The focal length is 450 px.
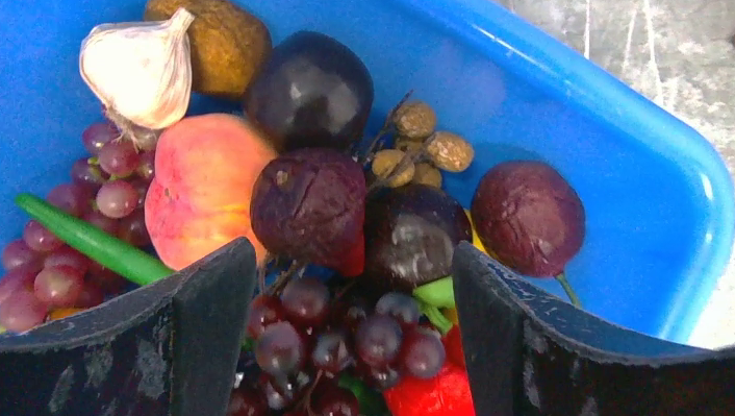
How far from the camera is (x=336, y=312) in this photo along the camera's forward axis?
0.202 metres

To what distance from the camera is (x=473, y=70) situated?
0.189 metres

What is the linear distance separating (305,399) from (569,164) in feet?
0.545

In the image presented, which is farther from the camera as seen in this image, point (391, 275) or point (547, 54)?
point (391, 275)

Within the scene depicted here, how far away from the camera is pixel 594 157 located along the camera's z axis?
206mm

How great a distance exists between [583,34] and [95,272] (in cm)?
32.7

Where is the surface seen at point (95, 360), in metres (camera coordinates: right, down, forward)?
(-0.039, 0.022, 0.065)

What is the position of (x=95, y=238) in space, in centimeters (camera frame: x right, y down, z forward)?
(-13.1, 1.4, 21.6)

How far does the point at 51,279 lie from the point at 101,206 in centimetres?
4.0

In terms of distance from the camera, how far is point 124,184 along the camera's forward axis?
0.748 feet

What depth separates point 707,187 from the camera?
7.01 inches

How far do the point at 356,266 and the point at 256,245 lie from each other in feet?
0.153

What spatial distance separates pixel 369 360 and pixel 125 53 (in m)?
0.162

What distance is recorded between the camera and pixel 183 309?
9.5 centimetres

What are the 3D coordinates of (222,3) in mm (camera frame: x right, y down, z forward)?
(-71, -100, 216)

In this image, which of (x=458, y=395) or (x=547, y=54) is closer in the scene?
(x=547, y=54)

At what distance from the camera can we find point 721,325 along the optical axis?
1.083 feet

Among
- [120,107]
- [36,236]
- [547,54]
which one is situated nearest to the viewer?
[547,54]

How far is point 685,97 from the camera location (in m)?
0.312

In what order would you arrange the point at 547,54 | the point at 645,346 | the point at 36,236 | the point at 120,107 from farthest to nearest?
the point at 36,236, the point at 120,107, the point at 547,54, the point at 645,346

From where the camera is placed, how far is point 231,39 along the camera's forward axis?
0.701 feet

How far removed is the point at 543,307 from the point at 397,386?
135mm
